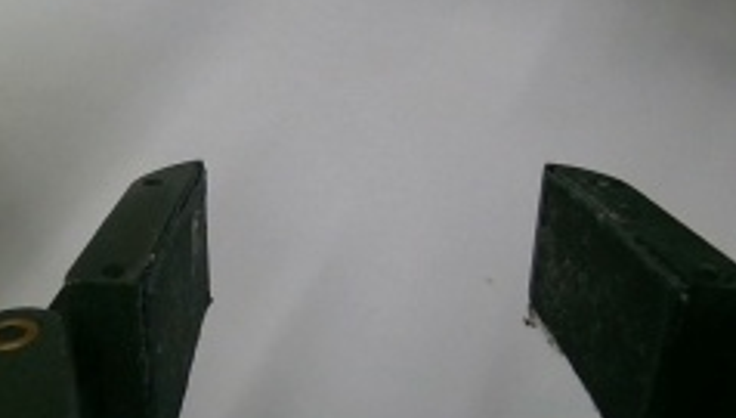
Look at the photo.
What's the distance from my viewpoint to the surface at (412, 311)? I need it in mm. Approx. 191 mm
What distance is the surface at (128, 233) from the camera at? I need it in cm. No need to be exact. Approx. 8 cm
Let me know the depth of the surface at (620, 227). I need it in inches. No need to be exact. Approx. 3 in
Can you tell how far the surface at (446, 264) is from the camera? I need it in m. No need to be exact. Approx. 0.20 m
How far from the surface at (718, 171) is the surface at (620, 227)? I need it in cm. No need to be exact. Approx. 19 cm
